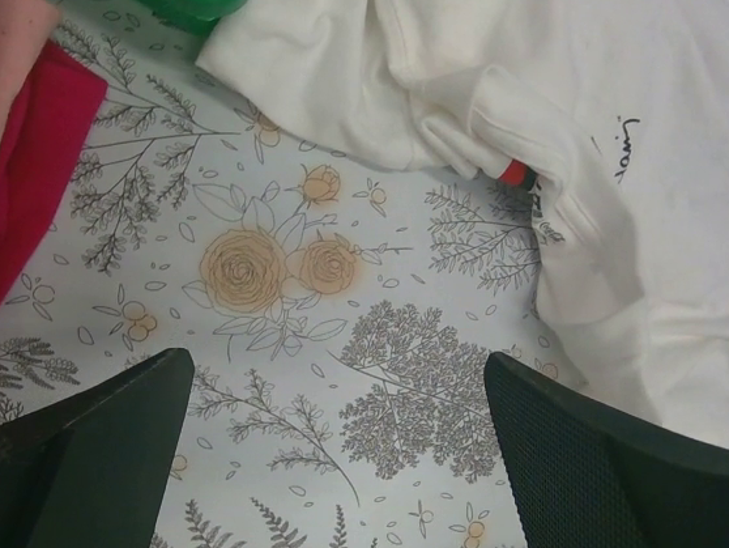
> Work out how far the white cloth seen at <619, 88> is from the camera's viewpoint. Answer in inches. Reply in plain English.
In this image, the depth of the white cloth seen at <619, 88> is roughly 11.1 inches.
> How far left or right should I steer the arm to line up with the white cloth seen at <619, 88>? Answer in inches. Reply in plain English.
Laterally, the white cloth seen at <619, 88> lies away from the gripper tips by 6.1 inches to the right.
